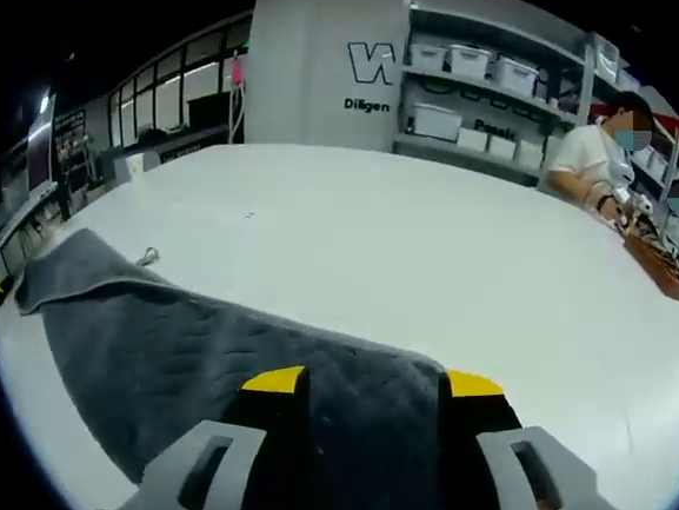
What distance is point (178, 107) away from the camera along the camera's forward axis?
10.444 ft

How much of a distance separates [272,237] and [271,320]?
152mm

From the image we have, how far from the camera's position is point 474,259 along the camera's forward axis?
286mm

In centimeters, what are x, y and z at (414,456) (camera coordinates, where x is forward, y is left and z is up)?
(10.1, -3.8, -11.3)

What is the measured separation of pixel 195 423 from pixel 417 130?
2.162 m

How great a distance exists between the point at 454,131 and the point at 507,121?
72.3 cm

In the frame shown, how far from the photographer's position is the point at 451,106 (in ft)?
6.161

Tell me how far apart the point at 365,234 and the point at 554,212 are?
59.6 cm

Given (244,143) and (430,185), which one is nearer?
(430,185)

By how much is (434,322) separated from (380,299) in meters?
0.054

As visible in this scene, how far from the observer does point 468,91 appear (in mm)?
1729

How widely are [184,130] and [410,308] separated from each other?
3.059 m

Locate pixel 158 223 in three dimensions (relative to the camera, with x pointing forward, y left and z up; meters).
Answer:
(0.350, 0.320, 0.056)

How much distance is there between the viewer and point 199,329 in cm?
17.3

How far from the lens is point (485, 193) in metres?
0.534

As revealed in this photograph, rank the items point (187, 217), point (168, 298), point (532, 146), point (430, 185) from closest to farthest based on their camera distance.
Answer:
point (168, 298), point (187, 217), point (430, 185), point (532, 146)

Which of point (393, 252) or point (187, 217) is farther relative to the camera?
point (187, 217)

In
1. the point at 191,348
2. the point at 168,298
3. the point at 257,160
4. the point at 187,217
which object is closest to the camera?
the point at 191,348

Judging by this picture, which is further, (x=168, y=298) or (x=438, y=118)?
(x=438, y=118)

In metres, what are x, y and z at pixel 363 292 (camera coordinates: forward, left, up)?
(0.235, -0.022, -0.036)

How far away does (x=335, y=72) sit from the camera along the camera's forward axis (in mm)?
2008

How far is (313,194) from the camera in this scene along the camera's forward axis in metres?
0.442

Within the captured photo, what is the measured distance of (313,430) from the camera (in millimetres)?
119
